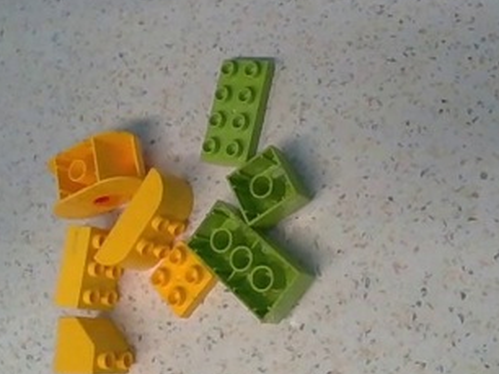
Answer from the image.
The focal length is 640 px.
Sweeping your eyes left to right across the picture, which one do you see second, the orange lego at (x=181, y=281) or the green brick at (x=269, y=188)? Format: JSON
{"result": "the green brick"}

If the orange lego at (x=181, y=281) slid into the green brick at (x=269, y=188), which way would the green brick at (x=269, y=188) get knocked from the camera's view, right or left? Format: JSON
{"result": "right"}

